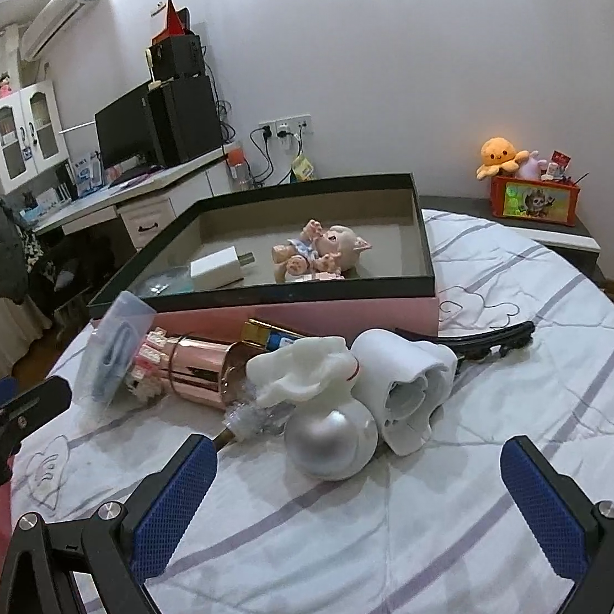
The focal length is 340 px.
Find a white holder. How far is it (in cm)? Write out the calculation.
Location: (407, 395)
Opposite edges: (382, 438), (408, 341)
Size in pixels = √((408 − 382)² + (438 − 341)²) = 100 px
Real size ≈ 4.9 cm
Distance from the camera = focal length × real size / size in pixels = 340 × 4.9 / 100 = 16.7 cm
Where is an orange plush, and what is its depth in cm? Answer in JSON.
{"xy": [501, 155], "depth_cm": 97.9}
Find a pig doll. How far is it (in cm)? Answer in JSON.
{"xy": [322, 249], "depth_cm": 27.5}
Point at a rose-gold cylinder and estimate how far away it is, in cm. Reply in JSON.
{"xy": [201, 370], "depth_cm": 18.6}
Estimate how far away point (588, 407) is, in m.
0.167
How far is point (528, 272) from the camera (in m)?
0.274
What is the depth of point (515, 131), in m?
1.028
